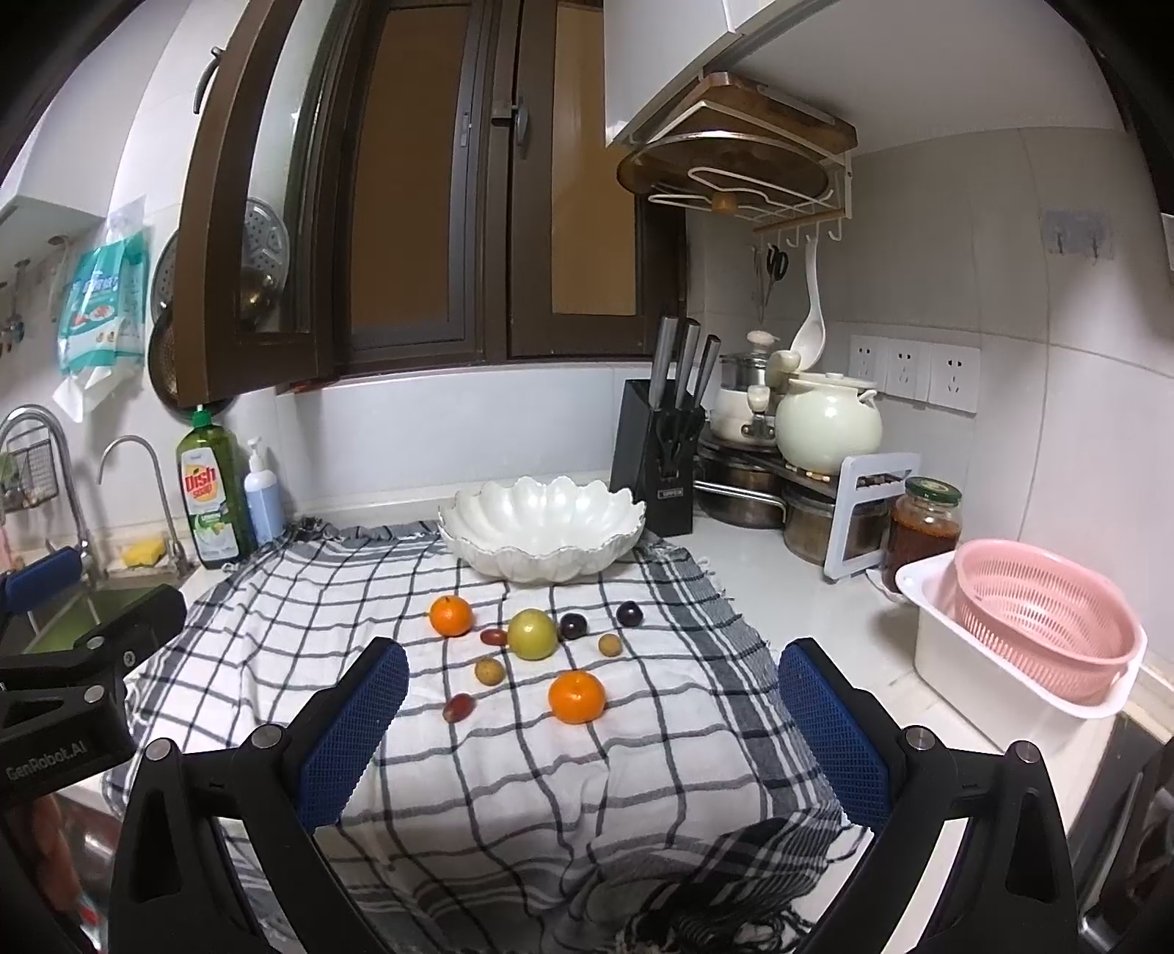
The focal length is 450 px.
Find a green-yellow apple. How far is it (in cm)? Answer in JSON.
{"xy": [532, 633], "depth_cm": 40.2}
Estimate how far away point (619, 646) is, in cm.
41.5
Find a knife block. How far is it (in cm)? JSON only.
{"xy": [660, 463], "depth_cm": 65.5}
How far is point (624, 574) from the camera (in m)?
0.57
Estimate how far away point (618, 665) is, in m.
0.40
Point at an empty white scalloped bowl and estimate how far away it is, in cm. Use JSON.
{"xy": [541, 525], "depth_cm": 70.0}
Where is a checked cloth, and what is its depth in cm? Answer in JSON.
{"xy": [513, 793], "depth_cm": 26.2}
